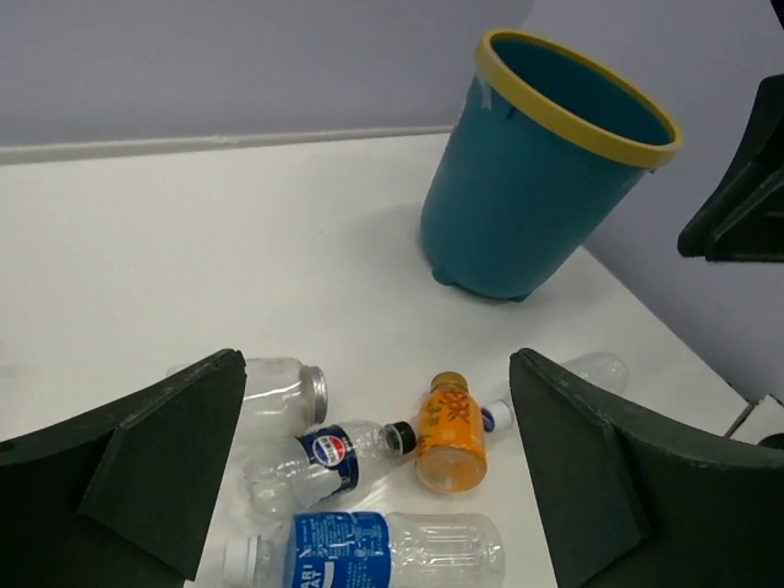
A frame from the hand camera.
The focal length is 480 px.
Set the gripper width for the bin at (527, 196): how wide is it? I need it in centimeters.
20.5 centimetres.
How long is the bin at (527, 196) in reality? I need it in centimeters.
32.1 centimetres.
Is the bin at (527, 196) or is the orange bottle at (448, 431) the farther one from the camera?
The bin.
